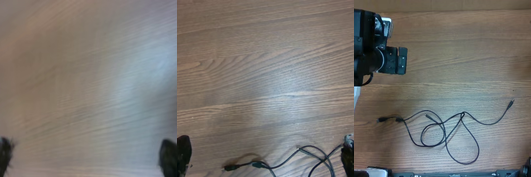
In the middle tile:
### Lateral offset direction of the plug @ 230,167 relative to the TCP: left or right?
left

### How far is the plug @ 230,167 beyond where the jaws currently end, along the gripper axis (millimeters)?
201

